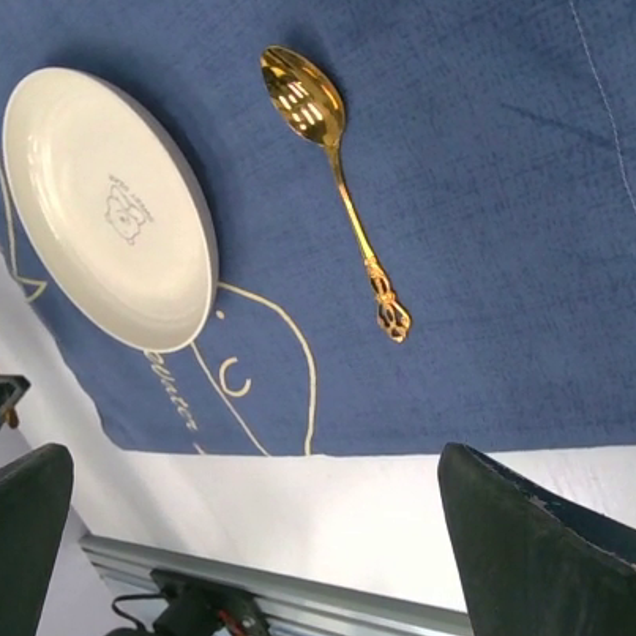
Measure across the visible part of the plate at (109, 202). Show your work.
Actual size: about 19.3 cm
Edges: (43, 69), (181, 346)
Apparent size = sqrt((181 - 43)^2 + (346 - 69)^2) = 309 px
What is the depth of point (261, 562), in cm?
61.2
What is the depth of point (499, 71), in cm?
23.7
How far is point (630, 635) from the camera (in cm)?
7.2
